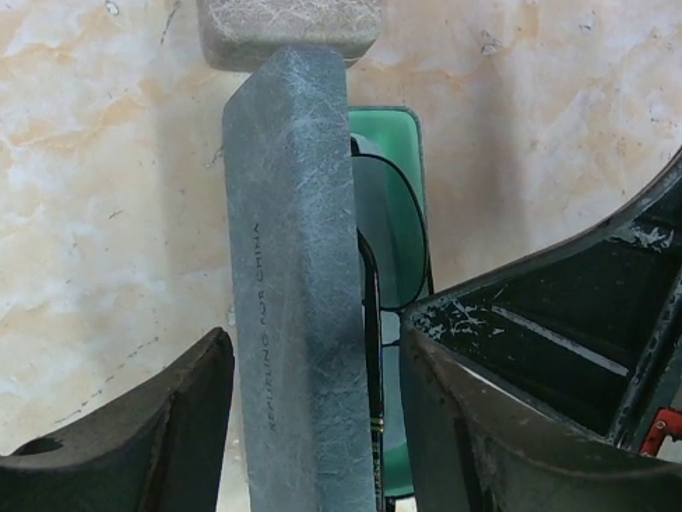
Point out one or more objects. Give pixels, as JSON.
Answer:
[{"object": "sunglasses", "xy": [379, 411]}]

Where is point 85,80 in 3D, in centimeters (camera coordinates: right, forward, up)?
(-9.8, 20.6, 6.7)

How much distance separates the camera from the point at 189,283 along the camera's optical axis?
0.216 meters

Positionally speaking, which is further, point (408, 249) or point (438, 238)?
point (438, 238)

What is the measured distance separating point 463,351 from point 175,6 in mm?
174

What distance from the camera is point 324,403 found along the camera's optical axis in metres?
0.146

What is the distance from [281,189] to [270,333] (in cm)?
4.4

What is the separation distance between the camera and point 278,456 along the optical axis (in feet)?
0.540

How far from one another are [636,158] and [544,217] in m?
0.065

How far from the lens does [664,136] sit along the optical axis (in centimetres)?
29.4

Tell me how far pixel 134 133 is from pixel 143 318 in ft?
0.237

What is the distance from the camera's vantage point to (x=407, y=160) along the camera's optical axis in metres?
0.232

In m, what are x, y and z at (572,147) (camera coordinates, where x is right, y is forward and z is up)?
(0.114, 0.276, 0.053)

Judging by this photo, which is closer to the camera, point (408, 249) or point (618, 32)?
point (408, 249)

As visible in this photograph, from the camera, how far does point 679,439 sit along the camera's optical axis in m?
0.144

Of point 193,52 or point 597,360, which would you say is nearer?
point 597,360

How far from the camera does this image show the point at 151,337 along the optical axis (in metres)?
0.211

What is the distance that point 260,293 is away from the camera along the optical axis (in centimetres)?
16.9
